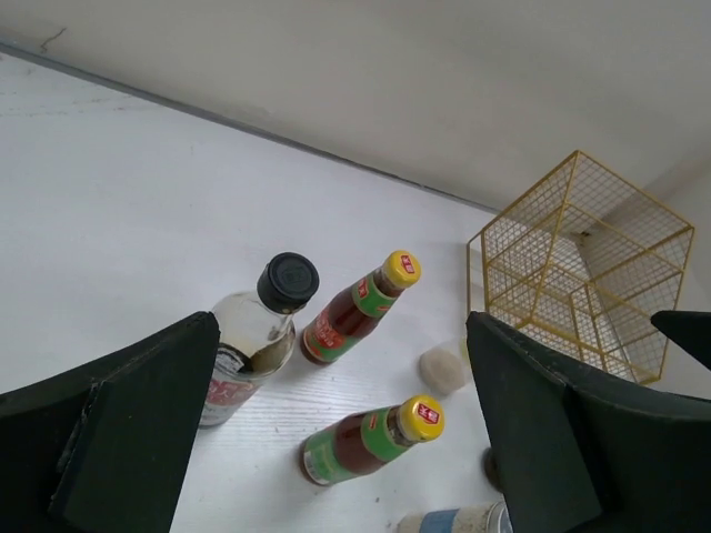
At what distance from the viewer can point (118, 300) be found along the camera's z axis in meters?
0.428

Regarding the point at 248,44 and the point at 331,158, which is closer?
the point at 248,44

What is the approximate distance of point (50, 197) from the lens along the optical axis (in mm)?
447

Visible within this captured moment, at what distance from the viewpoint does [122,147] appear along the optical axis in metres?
0.519

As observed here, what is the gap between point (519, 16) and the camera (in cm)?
55.9

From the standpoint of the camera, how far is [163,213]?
0.500 metres

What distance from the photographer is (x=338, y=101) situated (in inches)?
25.17

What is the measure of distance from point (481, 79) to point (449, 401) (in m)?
0.460

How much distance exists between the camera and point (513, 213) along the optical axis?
2.638 feet

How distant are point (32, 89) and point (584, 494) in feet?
2.116

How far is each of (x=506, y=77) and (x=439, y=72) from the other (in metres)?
0.103

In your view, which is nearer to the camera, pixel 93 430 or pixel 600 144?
pixel 93 430

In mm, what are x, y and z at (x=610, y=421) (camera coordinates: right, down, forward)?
(40, 24, 69)

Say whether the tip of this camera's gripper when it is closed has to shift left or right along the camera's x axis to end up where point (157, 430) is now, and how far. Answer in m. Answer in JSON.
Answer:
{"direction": "left", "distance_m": 0.041}

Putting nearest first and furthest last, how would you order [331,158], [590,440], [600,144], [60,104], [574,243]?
[590,440], [60,104], [331,158], [600,144], [574,243]

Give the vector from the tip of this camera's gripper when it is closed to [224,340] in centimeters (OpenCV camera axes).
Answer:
(-8.0, 2.7, 13.0)

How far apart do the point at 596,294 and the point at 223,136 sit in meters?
0.765

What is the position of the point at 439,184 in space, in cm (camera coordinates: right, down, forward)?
(15.1, -16.5, 81.4)

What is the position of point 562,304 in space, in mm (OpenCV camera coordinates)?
(379, 59, 803)

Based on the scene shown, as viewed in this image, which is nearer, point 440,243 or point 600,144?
point 440,243

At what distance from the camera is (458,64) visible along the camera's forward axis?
24.01 inches

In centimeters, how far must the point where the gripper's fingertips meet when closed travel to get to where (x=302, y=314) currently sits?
38.0

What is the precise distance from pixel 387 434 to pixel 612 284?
80.5 cm

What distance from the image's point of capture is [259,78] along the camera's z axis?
0.593m

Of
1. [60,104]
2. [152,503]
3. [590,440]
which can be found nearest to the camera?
[590,440]

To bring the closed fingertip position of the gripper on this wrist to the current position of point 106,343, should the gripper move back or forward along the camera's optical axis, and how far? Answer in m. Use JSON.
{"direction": "forward", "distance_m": 0.255}

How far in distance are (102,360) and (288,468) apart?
374 millimetres
